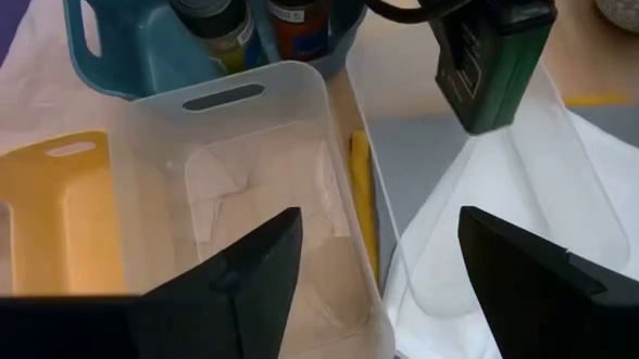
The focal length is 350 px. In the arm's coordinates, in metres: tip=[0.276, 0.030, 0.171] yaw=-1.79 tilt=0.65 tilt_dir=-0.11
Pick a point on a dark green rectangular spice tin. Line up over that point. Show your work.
Dark green rectangular spice tin: pixel (491, 58)
Where the gripper would land: (378, 251)
Offset right in the image: about 0.060 m
Offset up in the image: about 0.093 m
Image right, in the arm's axes = (cos(yaw), sin(yaw)) = (cos(-1.79), sin(-1.79)) = (-0.217, -0.976)
Image up, in the arm's axes = (-sin(yaw), cos(yaw)) = (0.976, -0.217)
Move = offset right * image right + offset up * image up = 0.060 * (-0.217, -0.976) + 0.093 * (0.976, -0.217) = (0.078, -0.079) m
New position = tip + move = (0.276, 0.030) + (0.078, -0.079) = (0.354, -0.049) m
Distance to move = sqrt(0.078^2 + (-0.079)^2) = 0.111 m
Lined up before moving (within 0.02 m)? 0.111 >= 0.02, so no
